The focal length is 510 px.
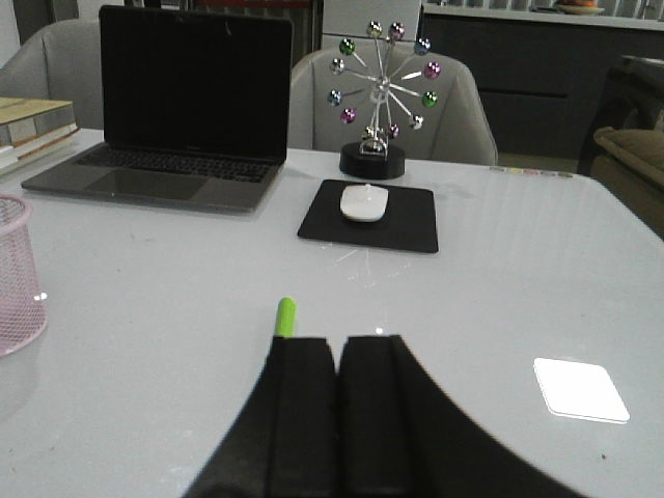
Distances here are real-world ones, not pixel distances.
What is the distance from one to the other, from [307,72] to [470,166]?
0.378 m

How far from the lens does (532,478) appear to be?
0.072 metres

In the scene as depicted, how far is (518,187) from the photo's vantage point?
795 mm

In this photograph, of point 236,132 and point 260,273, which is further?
point 236,132

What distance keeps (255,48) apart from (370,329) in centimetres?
51.5

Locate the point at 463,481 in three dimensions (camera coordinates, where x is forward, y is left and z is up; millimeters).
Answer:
(71, -18, -34)

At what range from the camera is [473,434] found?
0.081 m

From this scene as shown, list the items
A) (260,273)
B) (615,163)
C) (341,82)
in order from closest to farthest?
(260,273) → (341,82) → (615,163)

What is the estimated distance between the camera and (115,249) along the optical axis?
53.7 cm

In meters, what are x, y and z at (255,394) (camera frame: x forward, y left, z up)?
(0.095, 0.014, -0.029)

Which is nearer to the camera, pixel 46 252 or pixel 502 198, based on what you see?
pixel 46 252

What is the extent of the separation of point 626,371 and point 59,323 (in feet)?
1.505

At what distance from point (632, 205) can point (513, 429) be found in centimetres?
124.6

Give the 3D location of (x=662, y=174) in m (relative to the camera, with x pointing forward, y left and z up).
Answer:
(1.276, -0.826, 0.154)

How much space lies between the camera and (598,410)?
1.215 ft

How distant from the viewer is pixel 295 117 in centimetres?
98.8

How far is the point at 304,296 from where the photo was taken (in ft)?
1.575

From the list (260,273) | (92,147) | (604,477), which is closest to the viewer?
(604,477)

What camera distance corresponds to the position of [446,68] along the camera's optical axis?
99.7 centimetres

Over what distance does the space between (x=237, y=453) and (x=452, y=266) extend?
19.50 inches

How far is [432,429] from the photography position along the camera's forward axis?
0.270ft

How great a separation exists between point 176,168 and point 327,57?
0.450 meters

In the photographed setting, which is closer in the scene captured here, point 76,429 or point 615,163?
point 76,429
